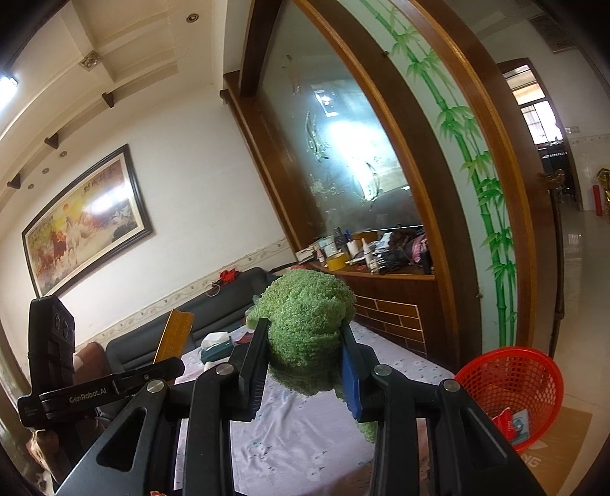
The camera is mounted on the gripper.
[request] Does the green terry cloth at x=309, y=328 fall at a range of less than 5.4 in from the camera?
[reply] Yes
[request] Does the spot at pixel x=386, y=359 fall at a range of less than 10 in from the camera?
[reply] No
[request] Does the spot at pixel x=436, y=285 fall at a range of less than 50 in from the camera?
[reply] Yes
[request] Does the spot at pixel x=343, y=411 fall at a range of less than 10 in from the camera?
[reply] No
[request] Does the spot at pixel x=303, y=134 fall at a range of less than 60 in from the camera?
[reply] Yes
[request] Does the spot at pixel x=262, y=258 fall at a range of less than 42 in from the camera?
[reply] No
